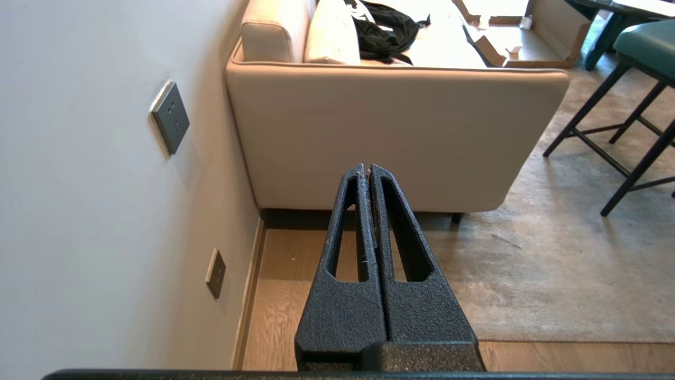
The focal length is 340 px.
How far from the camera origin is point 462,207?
118.1cm

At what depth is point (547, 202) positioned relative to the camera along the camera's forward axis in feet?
4.68

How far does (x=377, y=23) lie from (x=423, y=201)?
2.672 ft

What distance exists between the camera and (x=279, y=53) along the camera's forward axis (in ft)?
2.67

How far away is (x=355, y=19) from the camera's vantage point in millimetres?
1356

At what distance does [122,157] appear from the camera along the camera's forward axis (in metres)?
0.43

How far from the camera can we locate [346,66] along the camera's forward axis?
32.22 inches

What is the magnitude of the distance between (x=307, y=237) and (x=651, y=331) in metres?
1.16

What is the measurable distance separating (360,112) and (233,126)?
33.9 cm

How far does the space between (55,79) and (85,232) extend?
6.10 inches

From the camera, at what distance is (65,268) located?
13.37 inches

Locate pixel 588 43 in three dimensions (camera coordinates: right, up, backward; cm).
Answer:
(173.8, 105.8, -235.3)

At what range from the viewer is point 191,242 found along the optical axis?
64.9 centimetres

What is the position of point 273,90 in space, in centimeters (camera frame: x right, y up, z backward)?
(-15.4, 25.9, -83.9)

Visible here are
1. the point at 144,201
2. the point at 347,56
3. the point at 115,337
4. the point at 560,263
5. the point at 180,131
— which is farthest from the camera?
the point at 560,263

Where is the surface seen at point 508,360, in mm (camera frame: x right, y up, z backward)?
(515, -489, -1029)

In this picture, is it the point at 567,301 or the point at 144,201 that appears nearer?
the point at 144,201

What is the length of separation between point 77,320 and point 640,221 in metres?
1.81

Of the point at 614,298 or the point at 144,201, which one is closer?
the point at 144,201

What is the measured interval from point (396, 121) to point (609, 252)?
3.340ft

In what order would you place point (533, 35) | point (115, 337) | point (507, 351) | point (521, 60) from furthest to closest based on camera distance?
point (533, 35) > point (521, 60) > point (507, 351) > point (115, 337)

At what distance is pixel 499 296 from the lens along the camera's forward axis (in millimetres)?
1155

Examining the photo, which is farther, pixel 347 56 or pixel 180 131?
pixel 347 56
